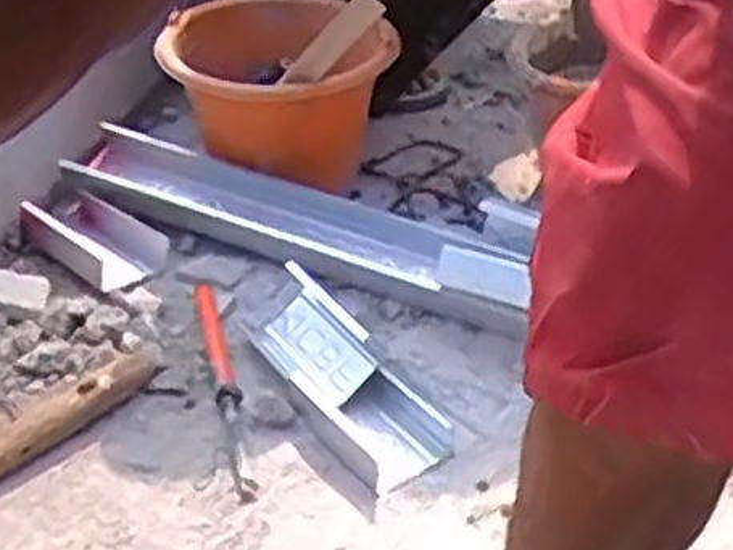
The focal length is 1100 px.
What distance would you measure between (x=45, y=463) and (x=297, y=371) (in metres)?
0.212

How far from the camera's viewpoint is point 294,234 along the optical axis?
1.122 meters

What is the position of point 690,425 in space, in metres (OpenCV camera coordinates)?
(0.098, 0.045, 0.326)

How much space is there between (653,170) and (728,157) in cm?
2.3

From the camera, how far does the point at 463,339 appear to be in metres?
1.002

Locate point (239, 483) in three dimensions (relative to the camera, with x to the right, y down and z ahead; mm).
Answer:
(-98, 161, 865)

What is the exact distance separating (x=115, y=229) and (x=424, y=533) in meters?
0.436

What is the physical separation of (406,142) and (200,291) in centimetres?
40.9

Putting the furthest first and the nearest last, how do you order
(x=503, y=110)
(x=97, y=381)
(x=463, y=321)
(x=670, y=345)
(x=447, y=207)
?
(x=503, y=110), (x=447, y=207), (x=463, y=321), (x=97, y=381), (x=670, y=345)

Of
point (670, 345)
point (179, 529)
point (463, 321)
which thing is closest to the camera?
point (670, 345)

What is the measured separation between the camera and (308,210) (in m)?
1.153

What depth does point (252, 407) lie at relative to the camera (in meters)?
0.920

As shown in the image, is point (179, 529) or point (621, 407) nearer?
point (621, 407)

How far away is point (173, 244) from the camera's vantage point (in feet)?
3.608

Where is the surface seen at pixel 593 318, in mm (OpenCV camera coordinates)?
(73, 14, 349)

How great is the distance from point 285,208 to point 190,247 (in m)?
0.105

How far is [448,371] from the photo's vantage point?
3.177 ft

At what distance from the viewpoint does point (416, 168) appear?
4.233ft

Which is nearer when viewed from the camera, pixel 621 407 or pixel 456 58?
pixel 621 407

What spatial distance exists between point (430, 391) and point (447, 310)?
97mm

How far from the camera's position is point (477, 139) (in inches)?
53.30

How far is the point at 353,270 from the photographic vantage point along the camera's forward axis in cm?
107.7

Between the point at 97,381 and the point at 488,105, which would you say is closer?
the point at 97,381
